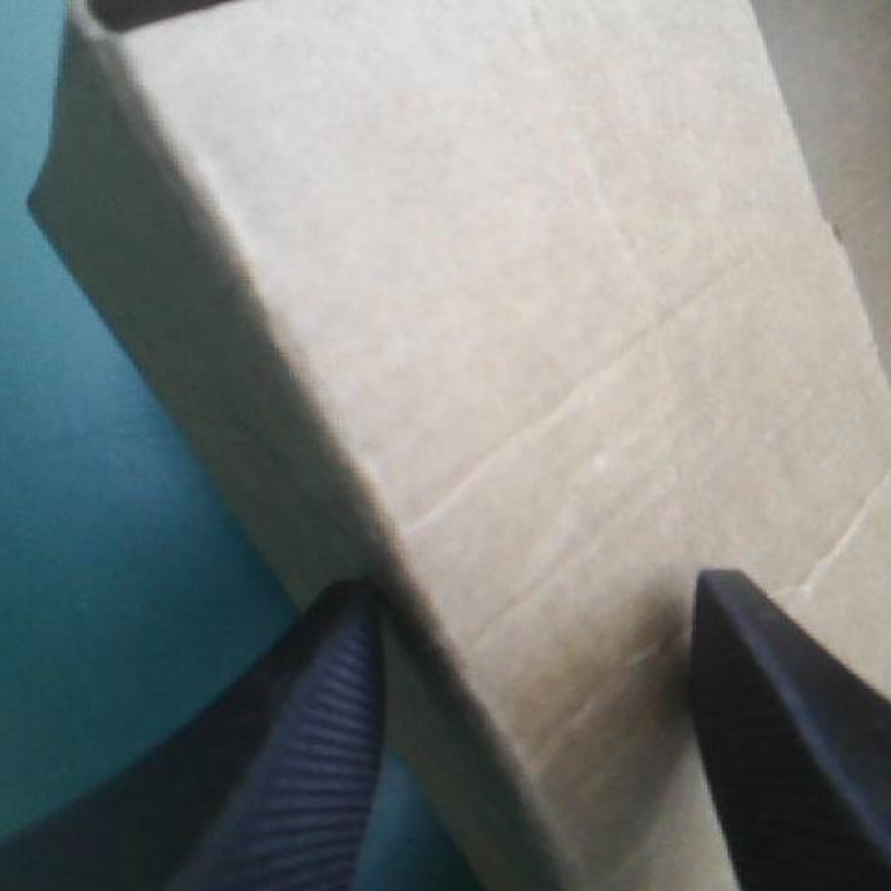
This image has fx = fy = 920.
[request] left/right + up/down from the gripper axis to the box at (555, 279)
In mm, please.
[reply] 2 millimetres to the right, then 44 millimetres up
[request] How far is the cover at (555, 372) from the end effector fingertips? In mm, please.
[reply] 35 millimetres
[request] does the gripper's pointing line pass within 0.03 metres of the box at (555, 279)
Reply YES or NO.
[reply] NO
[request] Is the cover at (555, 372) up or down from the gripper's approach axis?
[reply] up
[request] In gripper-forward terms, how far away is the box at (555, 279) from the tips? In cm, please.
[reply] 1.6 centimetres
